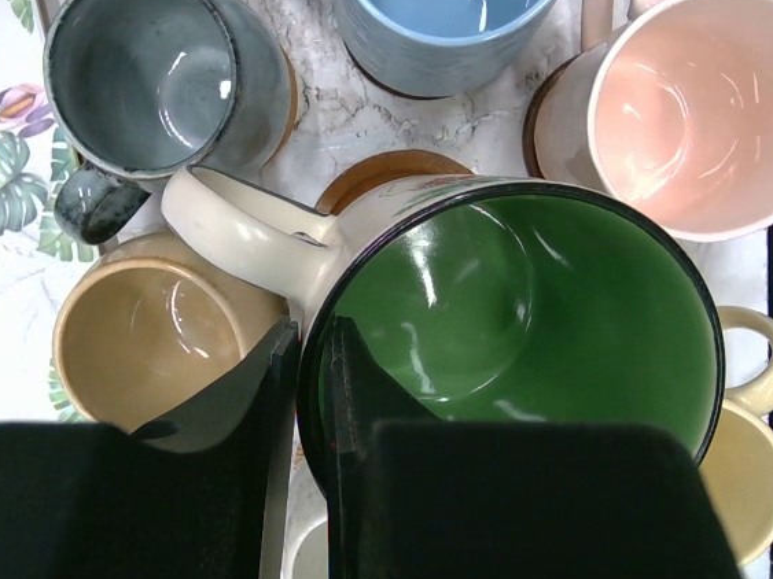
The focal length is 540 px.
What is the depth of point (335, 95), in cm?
29.1
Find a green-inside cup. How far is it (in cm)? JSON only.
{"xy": [534, 301], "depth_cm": 20.0}
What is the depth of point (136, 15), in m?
0.23
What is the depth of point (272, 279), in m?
0.14
